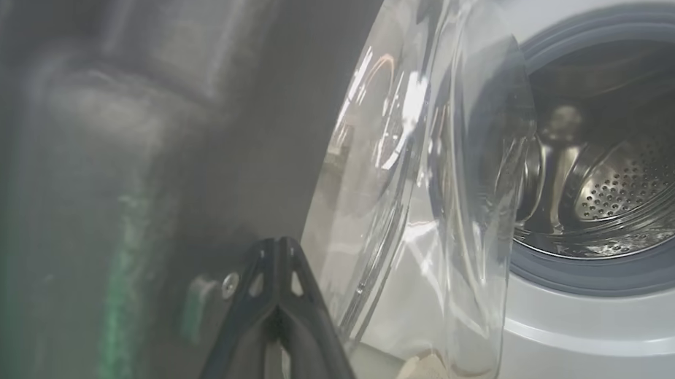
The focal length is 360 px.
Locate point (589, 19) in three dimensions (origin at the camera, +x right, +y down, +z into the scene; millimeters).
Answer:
(260, -177, 406)

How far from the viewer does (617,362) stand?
480 mm

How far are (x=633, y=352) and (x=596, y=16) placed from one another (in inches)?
15.87

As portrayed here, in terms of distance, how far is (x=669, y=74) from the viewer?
0.40 m

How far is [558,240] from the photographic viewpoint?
51.2 cm

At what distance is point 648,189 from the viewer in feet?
1.51

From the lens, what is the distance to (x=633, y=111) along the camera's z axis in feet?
1.43

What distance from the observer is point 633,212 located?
0.47 meters

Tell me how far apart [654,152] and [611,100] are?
0.08 metres

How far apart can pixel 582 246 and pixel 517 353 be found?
174 mm

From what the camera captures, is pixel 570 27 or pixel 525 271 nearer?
pixel 570 27

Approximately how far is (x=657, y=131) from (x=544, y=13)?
18.3 cm

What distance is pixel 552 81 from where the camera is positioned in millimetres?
442

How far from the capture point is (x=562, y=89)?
1.454 ft

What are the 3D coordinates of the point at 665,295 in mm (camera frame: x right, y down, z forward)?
(388, 126, 451)

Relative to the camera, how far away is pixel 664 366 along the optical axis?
0.46 m

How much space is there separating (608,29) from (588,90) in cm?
6.4

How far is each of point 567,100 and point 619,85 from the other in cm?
4.8

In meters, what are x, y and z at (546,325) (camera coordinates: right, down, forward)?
(0.284, 0.187, 0.510)
